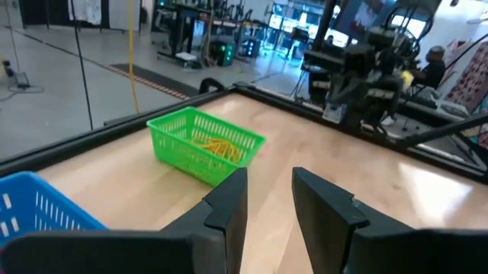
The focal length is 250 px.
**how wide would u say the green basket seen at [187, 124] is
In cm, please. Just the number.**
15

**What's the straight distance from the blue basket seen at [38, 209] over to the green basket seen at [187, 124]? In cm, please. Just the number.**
25

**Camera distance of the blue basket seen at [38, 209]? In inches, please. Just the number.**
9

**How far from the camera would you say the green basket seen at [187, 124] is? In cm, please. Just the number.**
44

